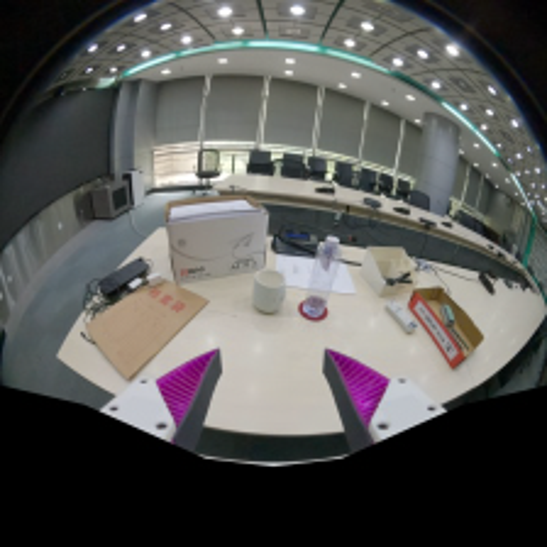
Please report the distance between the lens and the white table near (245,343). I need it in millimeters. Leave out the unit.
505
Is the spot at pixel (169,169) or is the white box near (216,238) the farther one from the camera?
spot at pixel (169,169)
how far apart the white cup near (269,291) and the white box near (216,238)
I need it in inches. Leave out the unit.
9.2
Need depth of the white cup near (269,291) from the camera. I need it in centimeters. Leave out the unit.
55.0
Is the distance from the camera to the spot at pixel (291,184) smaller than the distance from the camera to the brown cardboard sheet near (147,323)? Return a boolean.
false
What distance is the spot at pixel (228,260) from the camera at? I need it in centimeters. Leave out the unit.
68.1
